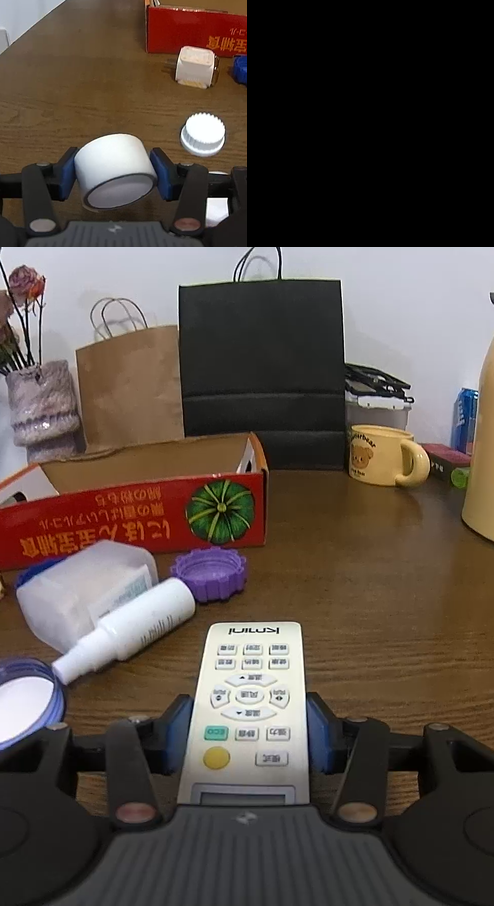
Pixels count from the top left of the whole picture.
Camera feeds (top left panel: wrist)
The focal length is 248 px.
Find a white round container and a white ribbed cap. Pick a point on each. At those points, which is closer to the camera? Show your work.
White round container: pixel (111, 163), depth ≈ 11.3 cm
White ribbed cap: pixel (202, 135), depth ≈ 20.2 cm
Comparison: 11.3 < 20.2
Closer: white round container
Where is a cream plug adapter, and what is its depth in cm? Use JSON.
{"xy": [195, 68], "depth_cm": 27.2}
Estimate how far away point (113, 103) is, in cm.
26.8
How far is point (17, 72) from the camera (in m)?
0.326
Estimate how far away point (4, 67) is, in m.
0.341
